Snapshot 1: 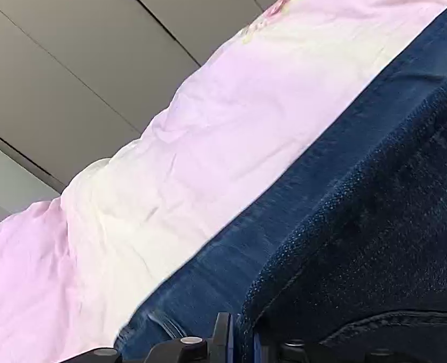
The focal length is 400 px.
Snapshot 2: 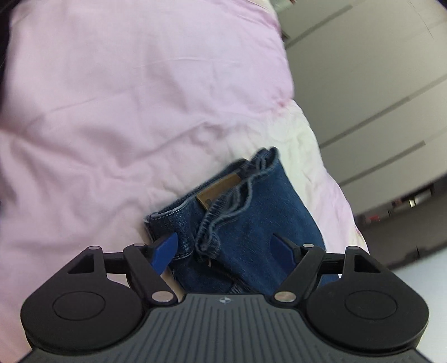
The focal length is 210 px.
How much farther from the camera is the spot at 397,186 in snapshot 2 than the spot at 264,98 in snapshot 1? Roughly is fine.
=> 873 millimeters
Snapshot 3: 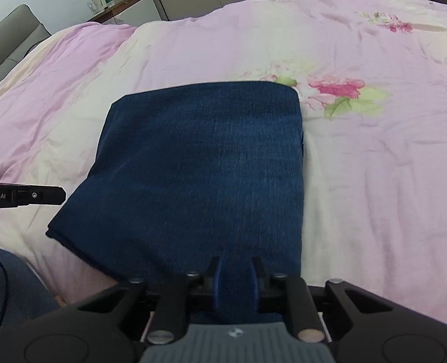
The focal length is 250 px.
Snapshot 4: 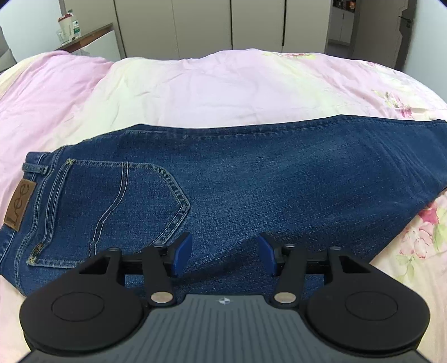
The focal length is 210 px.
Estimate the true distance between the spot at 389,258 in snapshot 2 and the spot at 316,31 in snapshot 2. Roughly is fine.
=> 2552 millimeters
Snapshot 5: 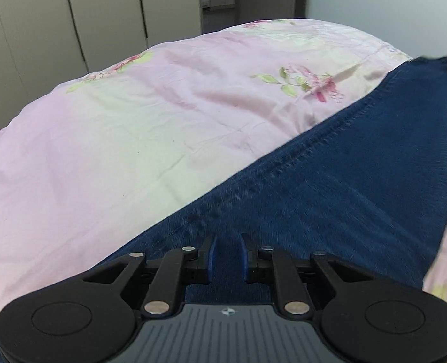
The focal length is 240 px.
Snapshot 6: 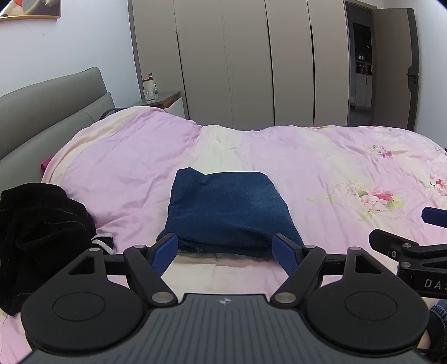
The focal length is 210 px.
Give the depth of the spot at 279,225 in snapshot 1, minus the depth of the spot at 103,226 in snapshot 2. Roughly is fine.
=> 240 millimeters
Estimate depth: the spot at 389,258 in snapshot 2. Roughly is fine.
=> 1830 millimeters
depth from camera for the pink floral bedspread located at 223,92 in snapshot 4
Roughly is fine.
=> 370 millimeters
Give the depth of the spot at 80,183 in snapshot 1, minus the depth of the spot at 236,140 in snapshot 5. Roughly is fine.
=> 492 millimeters
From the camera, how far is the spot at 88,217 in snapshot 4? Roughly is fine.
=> 177 millimeters
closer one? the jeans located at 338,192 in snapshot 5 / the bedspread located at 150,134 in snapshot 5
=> The jeans
